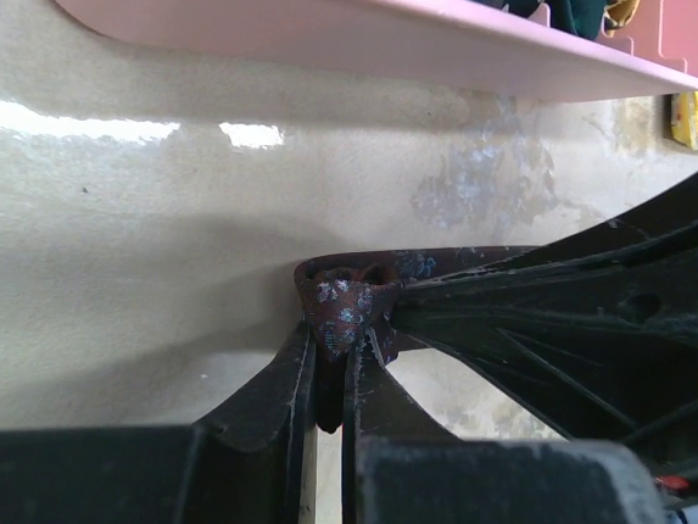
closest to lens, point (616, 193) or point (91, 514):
point (91, 514)
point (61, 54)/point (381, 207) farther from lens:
point (381, 207)
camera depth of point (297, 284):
130 millimeters
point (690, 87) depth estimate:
192 millimeters
